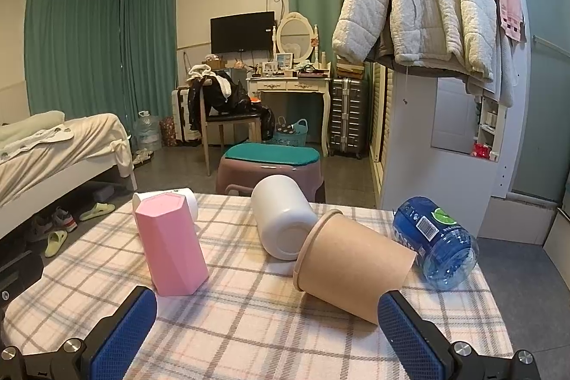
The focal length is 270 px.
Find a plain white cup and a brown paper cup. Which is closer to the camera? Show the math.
Plain white cup: at (283, 216), depth ≈ 28.3 cm
Brown paper cup: at (350, 265), depth ≈ 20.2 cm
Comparison: 20.2 < 28.3
Closer: brown paper cup
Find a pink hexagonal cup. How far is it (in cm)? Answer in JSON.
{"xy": [172, 245], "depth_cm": 23.8}
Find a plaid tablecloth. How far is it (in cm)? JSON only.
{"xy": [251, 354], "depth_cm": 20.0}
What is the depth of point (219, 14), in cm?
235.9
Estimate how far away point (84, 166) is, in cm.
131.9
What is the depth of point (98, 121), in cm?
138.2
